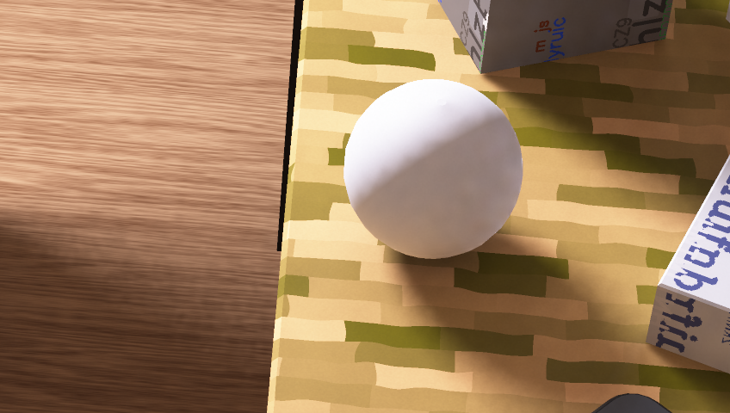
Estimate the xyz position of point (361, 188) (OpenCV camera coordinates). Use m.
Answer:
(-0.001, -0.006, 0.861)

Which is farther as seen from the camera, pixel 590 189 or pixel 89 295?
pixel 89 295

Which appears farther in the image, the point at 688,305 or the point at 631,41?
the point at 631,41

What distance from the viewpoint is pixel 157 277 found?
1.80 meters

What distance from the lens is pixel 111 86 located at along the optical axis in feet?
6.34

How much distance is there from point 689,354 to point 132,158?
3.456 ft

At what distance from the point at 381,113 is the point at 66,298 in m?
0.94

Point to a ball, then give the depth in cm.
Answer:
(433,169), 84.8 cm

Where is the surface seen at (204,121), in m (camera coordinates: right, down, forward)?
(-0.111, -0.059, 1.912)

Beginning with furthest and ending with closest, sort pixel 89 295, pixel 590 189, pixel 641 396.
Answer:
pixel 89 295 > pixel 590 189 > pixel 641 396

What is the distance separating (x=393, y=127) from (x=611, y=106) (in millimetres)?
120

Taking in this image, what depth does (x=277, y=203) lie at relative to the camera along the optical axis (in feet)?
6.10

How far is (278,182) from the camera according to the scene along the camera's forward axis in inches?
73.75

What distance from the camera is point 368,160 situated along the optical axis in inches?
33.74

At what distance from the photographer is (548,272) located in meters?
0.89

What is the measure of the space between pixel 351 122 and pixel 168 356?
837 mm

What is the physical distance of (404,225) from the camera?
85.7 cm

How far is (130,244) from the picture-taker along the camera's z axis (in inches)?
71.67
